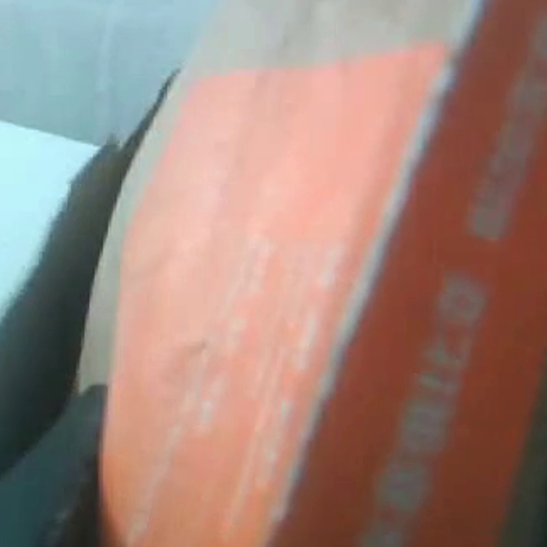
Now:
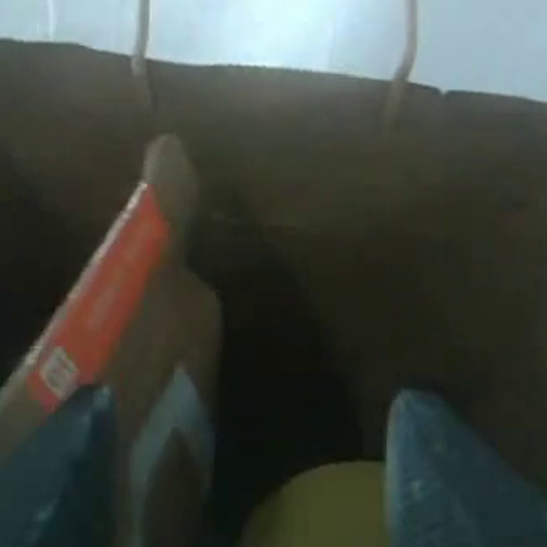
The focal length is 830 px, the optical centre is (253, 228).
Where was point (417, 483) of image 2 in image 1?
on the gripper
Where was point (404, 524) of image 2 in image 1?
on the gripper
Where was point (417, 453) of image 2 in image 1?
on the gripper
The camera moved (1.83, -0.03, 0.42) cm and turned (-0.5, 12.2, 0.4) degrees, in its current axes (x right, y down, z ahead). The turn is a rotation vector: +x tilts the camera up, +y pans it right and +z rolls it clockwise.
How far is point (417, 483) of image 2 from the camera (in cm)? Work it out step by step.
Same point in image 1: it moves with the camera, so can't triangulate
Estimated depth ~ 10.1 cm
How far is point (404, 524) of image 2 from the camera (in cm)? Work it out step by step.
Same point in image 1: it moves with the camera, so can't triangulate
Estimated depth ~ 10.8 cm
